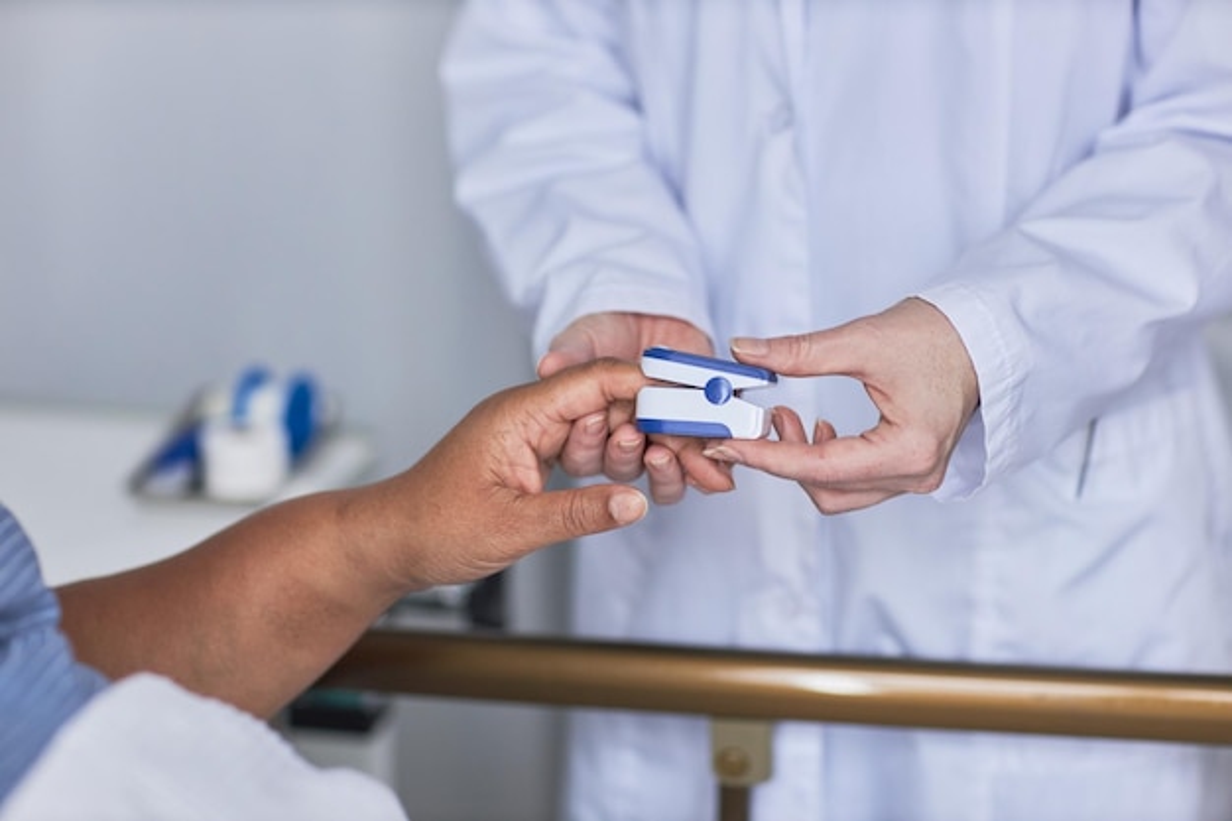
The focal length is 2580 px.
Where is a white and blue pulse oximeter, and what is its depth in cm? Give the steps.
Location: (701, 396)
Edges: (642, 388), (768, 412)
Span in pixels = sqrt((768 - 642)^2 + (412 - 388)^2) = 128 px
True span: about 6.0 cm
Depth = focal length * true span / span in pixels = 2580 * 6.0 / 128 = 120.9 cm
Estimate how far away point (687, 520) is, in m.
1.508
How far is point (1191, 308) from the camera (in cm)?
133.7
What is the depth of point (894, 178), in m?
1.455
